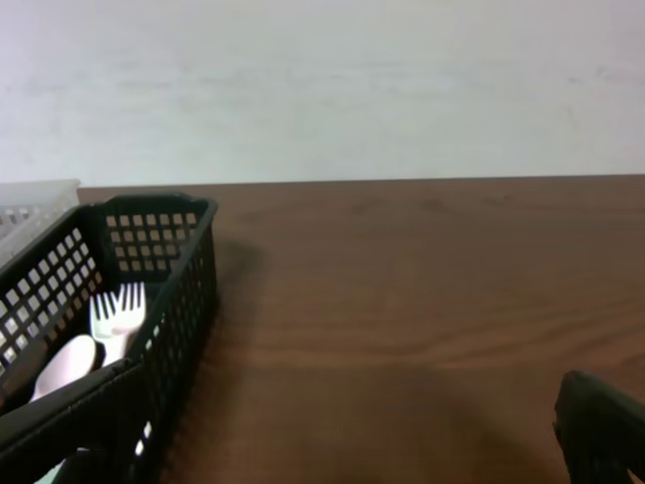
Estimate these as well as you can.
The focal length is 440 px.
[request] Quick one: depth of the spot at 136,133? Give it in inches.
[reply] 23.9 inches.
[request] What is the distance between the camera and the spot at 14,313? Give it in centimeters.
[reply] 31.1 centimeters.
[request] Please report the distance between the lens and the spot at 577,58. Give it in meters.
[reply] 0.512 meters.
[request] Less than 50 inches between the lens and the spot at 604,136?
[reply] Yes.
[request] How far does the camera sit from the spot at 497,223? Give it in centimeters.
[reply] 48.9 centimeters.
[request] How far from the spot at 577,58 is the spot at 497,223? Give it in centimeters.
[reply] 23.4 centimeters.
